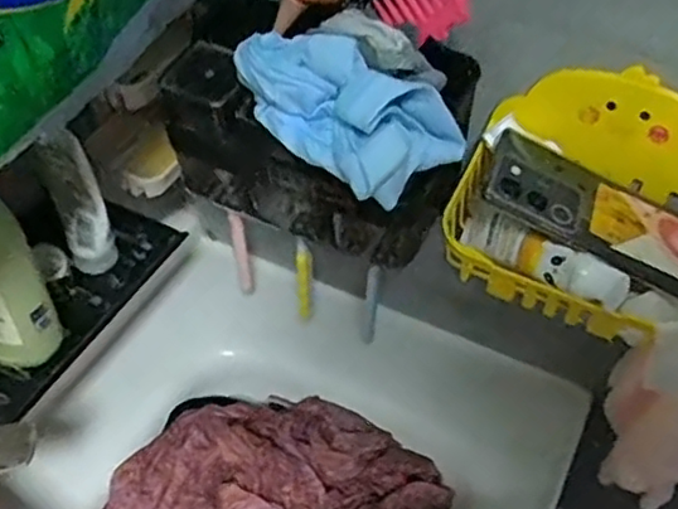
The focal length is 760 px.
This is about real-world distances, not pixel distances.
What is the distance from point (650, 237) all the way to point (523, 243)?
3.47 inches

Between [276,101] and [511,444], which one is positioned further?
[511,444]

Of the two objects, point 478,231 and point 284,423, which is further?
point 284,423

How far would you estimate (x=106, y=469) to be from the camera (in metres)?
0.71

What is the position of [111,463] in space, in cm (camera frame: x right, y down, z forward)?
(-21.6, 19.8, 71.7)

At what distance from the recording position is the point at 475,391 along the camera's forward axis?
772mm

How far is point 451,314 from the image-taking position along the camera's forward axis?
800 mm

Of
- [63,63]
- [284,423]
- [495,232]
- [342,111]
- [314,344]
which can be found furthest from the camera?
[314,344]

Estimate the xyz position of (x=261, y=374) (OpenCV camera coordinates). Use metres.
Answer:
(-0.080, 0.124, 0.777)

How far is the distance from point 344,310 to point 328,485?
0.20 m

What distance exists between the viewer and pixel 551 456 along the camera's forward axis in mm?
732

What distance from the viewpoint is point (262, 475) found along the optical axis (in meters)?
0.66

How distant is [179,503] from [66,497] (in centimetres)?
10.8

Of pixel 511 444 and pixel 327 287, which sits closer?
pixel 511 444

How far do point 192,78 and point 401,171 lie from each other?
19.3 cm

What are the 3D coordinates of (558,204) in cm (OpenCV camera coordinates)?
(15.3, -3.4, 52.5)

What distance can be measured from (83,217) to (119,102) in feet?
0.32

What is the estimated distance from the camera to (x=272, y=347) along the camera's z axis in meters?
0.79

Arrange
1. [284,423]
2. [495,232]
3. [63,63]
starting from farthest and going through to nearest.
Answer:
[284,423]
[495,232]
[63,63]

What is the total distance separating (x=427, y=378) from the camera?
0.78 meters

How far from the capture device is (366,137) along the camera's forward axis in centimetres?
46.7

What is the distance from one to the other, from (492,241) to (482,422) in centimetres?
25.0

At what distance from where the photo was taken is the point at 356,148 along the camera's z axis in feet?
1.54
